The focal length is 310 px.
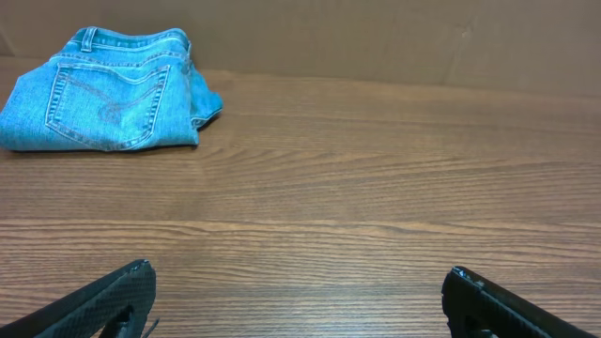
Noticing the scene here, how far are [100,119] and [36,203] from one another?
110 millimetres

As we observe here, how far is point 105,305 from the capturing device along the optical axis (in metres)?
0.072

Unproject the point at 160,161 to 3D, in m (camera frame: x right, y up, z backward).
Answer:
(-0.169, 0.009, -0.362)

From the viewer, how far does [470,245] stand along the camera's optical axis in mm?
310

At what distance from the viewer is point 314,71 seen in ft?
1.965

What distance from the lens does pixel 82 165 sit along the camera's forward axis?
13.52 inches

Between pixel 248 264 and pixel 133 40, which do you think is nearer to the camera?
pixel 248 264

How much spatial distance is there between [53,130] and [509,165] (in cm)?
57.6

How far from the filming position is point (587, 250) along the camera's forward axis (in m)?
0.322

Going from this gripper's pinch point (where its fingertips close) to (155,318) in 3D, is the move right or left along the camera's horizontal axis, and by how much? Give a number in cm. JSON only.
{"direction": "left", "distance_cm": 10.8}

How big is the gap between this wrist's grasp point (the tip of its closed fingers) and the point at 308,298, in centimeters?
17.1

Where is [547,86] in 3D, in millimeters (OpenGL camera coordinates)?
(534, 181, -658)

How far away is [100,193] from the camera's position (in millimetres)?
314

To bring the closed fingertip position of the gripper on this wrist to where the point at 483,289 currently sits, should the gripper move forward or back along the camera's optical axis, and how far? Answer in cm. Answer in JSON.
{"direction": "back", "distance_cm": 1.9}

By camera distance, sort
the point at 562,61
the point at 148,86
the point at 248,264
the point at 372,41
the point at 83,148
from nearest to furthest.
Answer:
the point at 248,264, the point at 83,148, the point at 148,86, the point at 372,41, the point at 562,61

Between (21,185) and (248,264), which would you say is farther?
(21,185)

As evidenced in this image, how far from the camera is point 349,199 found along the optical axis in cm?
34.5

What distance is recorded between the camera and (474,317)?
80mm

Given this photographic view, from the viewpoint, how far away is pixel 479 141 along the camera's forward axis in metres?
0.475

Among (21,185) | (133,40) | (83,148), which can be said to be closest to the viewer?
(21,185)

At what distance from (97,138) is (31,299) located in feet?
0.589

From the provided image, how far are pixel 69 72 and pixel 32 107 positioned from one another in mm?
76

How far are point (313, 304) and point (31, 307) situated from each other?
0.210 m

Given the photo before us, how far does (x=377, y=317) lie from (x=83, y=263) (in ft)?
0.811

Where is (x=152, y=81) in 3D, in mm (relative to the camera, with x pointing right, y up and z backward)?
(-200, 118, -406)

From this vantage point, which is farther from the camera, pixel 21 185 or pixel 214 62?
pixel 214 62

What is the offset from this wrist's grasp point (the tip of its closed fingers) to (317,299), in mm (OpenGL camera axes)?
(14, -73, -155)
